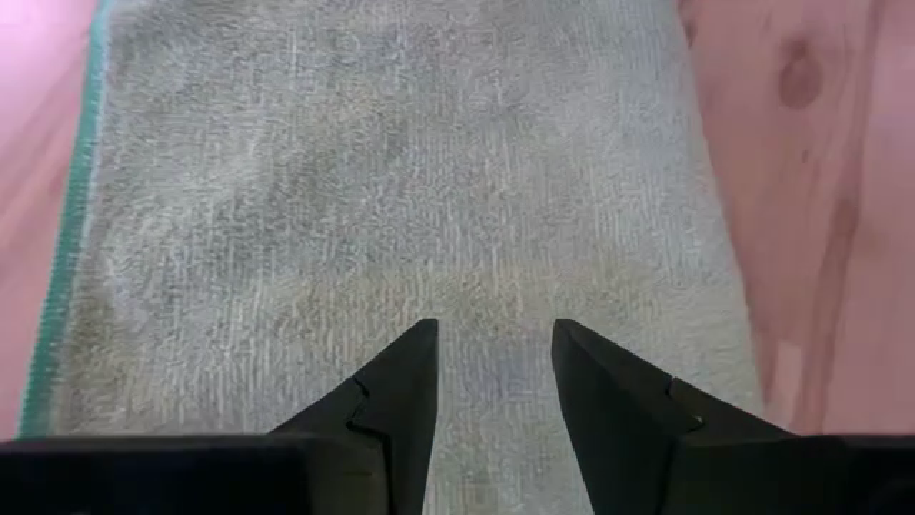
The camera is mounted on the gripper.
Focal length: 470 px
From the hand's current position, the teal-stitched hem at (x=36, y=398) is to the left.
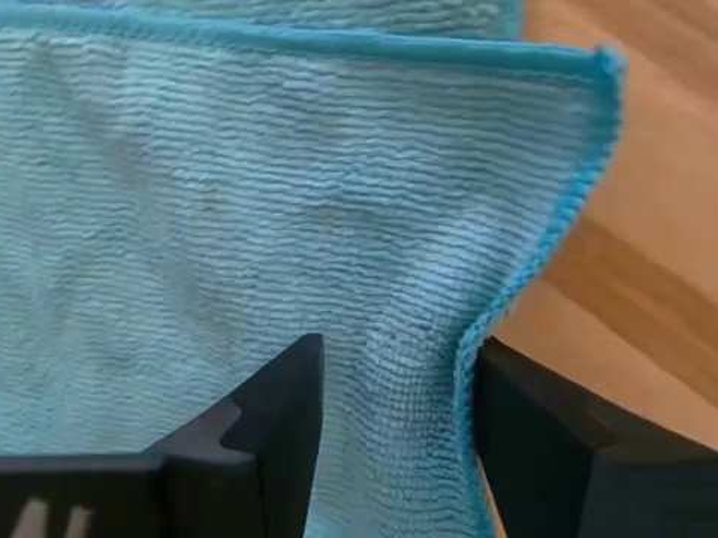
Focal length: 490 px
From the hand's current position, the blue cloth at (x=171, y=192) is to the left.
